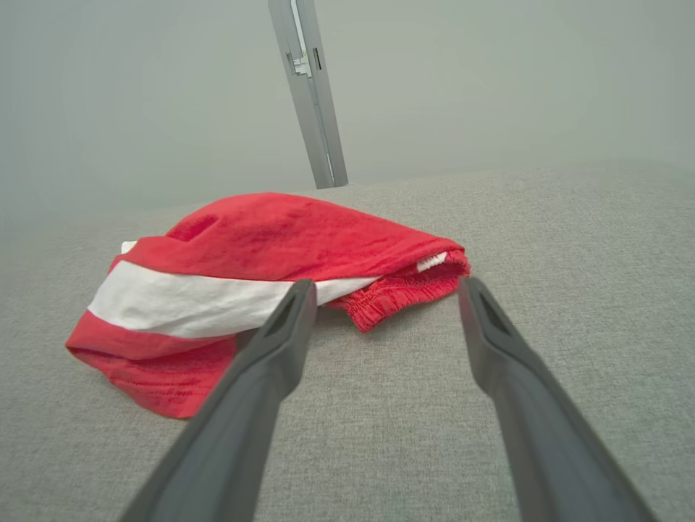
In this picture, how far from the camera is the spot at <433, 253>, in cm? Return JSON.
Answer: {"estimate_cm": 24}
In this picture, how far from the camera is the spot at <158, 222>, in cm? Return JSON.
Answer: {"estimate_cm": 46}
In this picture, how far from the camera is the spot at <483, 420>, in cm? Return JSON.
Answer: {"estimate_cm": 18}
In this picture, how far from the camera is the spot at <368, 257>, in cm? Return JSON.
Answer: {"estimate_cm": 23}
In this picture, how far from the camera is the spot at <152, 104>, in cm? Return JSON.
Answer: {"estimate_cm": 73}
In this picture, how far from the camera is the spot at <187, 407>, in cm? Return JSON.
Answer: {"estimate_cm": 21}
